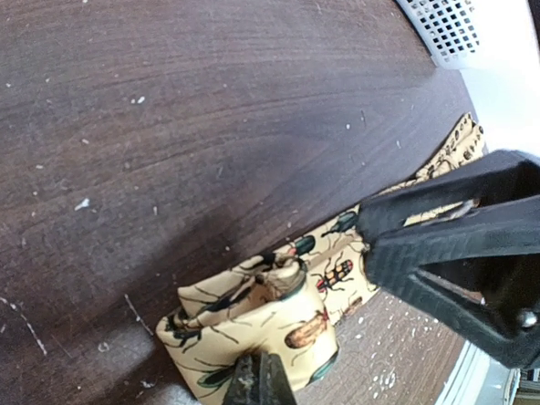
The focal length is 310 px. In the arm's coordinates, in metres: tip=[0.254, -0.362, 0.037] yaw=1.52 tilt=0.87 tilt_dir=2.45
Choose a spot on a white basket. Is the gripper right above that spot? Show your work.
White basket: pixel (440, 8)
Going straight down, the gripper lands at: (219, 350)
Gap right in the image: about 0.240 m
Gap up in the image: about 0.325 m
Image right, in the arm's axes = (cos(yaw), sin(yaw)) = (cos(1.52), sin(1.52)) = (0.051, 0.999)
Image up, in the arm's axes = (-sin(yaw), cos(yaw)) = (-0.999, 0.051)
Move = gap right * image right + gap up * image up = 0.240 * (0.051, 0.999) + 0.325 * (-0.999, 0.051) = (-0.312, 0.256) m
Goal = tip + move = (0.254, -0.362) + (-0.312, 0.256) = (-0.058, -0.106) m
Length of the move = sqrt((-0.312)^2 + 0.256^2) = 0.404 m
Lined up (within 0.02 m)? 0.404 >= 0.02, so no
